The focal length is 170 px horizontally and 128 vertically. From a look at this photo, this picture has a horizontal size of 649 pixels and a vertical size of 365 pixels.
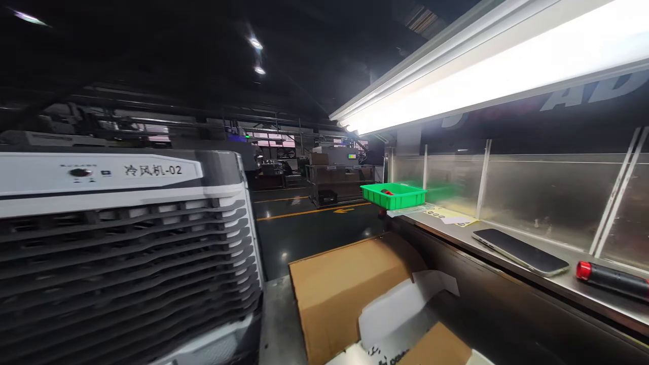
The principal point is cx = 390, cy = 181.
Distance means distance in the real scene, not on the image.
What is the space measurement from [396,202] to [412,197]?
0.236 feet

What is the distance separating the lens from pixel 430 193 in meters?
0.641

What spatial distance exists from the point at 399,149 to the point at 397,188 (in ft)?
0.774

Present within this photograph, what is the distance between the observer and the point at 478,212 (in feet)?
1.585

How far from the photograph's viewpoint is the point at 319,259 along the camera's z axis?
57.1cm

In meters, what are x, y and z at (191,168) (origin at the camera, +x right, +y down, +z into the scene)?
(-0.508, -0.044, 0.421)

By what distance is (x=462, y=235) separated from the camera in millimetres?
388

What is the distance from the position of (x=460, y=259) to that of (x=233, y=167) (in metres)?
0.830

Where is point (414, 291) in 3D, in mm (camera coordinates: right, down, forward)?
(85, 508, 578)

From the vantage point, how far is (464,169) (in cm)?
117.9

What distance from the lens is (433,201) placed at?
2.109 feet

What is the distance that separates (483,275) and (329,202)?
367.7 cm

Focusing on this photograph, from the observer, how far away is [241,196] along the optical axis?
55.2 centimetres

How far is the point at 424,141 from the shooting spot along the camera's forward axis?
645 millimetres

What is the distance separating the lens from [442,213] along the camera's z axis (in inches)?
20.76

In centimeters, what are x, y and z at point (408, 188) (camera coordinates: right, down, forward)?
(7.7, 4.0, 71.2)
